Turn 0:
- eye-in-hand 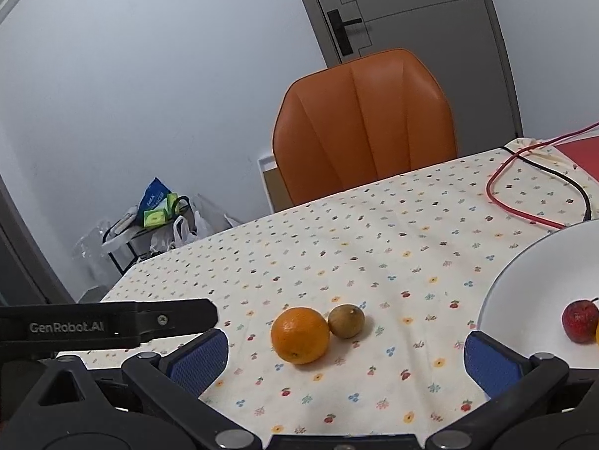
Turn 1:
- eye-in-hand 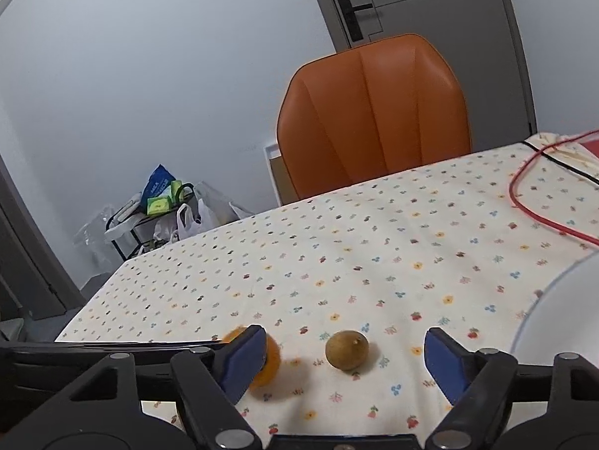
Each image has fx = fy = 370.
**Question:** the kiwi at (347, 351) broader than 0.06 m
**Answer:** No.

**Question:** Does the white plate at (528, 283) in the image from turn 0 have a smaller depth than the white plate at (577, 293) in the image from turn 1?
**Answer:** No.

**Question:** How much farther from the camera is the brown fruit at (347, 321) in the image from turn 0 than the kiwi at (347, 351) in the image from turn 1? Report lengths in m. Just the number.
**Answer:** 0.045

